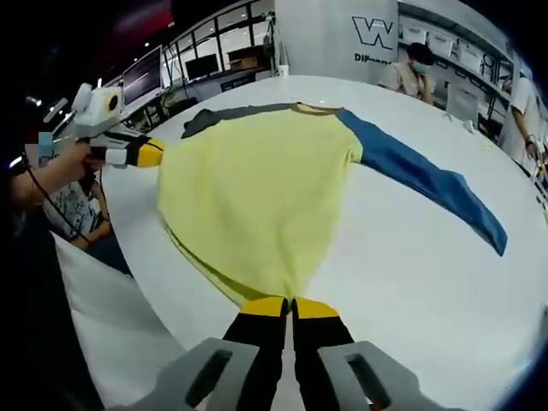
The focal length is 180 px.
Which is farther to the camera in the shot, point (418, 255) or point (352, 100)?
point (352, 100)

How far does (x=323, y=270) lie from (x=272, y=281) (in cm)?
4.7

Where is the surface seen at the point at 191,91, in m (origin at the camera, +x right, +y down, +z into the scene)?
(-1.347, -1.807, 1.954)

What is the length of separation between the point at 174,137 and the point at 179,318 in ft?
1.498

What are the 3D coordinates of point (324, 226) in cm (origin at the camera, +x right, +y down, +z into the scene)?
(4.0, 1.2, 17.3)

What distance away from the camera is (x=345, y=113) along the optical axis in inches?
13.83

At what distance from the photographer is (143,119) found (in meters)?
2.685

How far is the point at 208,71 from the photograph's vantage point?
6.636 ft

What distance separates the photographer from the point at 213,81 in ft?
5.610

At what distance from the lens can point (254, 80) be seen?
1965mm

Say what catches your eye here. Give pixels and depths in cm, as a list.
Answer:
- shirt (257, 188): 21.4 cm

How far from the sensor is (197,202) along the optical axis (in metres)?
0.197

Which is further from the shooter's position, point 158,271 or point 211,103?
point 211,103

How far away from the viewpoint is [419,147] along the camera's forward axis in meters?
0.274

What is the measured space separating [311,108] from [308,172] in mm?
269

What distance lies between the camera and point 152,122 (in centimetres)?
272.9

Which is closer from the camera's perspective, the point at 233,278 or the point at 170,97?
the point at 233,278

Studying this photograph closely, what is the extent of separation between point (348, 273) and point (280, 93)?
63.0cm
